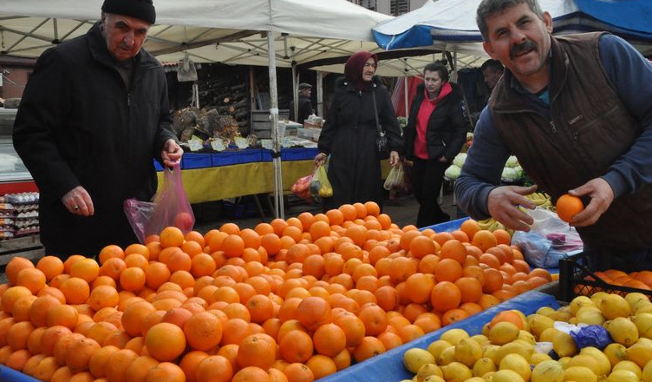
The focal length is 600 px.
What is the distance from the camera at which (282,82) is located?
20.5 metres

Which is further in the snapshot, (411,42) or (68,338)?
(411,42)

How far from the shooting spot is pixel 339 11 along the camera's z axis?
749 centimetres

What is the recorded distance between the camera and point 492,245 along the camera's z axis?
282 cm

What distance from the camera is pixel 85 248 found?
3.15m

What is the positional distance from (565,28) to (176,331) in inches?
236

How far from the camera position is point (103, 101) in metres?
3.02

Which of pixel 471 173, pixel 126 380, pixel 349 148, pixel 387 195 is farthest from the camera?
pixel 387 195

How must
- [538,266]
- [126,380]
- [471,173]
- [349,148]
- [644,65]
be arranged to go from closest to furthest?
1. [126,380]
2. [644,65]
3. [471,173]
4. [538,266]
5. [349,148]

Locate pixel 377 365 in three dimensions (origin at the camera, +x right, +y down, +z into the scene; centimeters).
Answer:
(15, 52, 181)

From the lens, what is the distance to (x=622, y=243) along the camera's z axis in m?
2.38

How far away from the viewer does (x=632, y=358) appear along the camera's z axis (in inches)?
65.4

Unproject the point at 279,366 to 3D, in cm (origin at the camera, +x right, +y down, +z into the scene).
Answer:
(-14, 51, 177)

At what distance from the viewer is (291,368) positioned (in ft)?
5.74

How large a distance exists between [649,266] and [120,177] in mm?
2496

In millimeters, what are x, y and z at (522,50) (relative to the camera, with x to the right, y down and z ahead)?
(710, -507, 2166)

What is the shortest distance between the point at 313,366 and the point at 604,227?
132cm

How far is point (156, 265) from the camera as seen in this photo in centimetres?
253

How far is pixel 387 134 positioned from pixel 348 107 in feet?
1.70

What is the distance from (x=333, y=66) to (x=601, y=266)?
12270mm

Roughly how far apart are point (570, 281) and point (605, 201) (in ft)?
1.46

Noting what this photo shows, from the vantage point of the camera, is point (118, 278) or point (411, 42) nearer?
point (118, 278)

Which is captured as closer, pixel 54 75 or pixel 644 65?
pixel 644 65
